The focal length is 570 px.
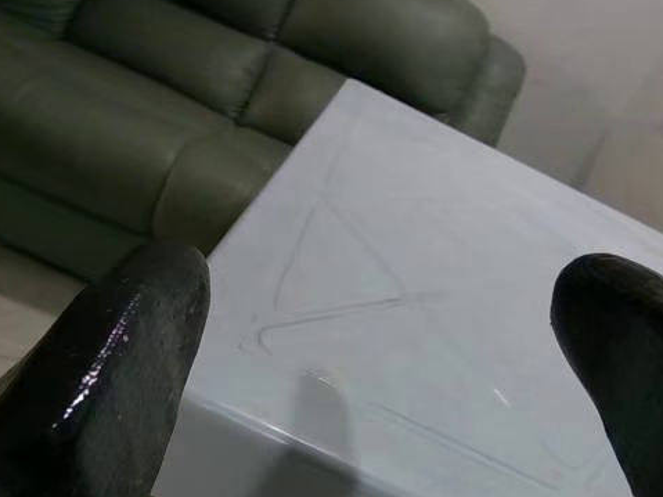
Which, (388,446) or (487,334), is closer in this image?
(388,446)

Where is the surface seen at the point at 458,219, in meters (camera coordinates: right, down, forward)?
(0.111, -0.026, 0.480)

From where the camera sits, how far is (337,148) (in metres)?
0.50

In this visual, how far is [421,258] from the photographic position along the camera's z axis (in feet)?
1.21

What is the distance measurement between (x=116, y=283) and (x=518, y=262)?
0.42 meters

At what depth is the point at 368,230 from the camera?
0.37 m

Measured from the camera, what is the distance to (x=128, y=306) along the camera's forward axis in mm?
72

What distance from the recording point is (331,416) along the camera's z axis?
19.9cm

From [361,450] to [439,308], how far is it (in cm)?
13.9

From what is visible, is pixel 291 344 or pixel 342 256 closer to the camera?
pixel 291 344

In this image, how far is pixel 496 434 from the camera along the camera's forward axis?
236mm

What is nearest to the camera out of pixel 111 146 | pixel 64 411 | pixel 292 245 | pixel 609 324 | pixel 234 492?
pixel 64 411

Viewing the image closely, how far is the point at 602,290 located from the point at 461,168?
1.928 ft

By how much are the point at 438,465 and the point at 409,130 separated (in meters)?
0.53

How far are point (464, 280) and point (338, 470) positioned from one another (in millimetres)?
211

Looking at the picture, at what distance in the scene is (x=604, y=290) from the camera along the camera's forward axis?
3.45 inches

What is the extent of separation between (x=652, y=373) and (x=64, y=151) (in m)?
1.03

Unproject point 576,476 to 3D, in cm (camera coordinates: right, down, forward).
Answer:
(10.3, 9.6, 23.4)

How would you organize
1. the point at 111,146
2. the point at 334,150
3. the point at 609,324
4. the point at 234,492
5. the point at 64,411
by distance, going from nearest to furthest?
the point at 64,411
the point at 609,324
the point at 234,492
the point at 334,150
the point at 111,146

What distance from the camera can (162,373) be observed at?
8.0 centimetres

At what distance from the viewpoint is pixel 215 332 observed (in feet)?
0.68

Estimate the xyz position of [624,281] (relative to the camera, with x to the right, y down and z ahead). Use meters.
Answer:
(0.046, 0.005, 0.085)

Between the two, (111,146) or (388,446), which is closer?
(388,446)
